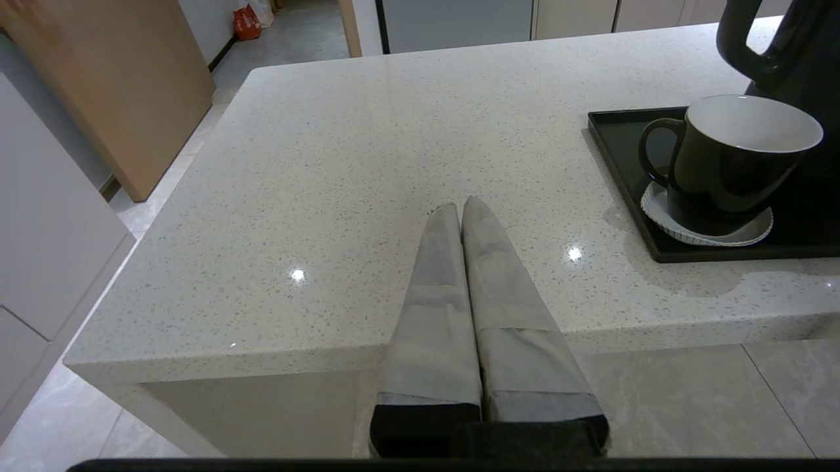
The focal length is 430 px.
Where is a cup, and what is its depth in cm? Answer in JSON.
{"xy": [748, 135], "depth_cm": 33.6}
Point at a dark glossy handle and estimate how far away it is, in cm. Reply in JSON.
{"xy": [669, 125], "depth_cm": 39.5}
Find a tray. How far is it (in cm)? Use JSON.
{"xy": [803, 236], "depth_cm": 38.8}
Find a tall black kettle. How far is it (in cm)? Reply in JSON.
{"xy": [795, 73], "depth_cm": 38.1}
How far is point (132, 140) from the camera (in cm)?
208.5
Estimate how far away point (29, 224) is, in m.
1.418
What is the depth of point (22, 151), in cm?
140.7
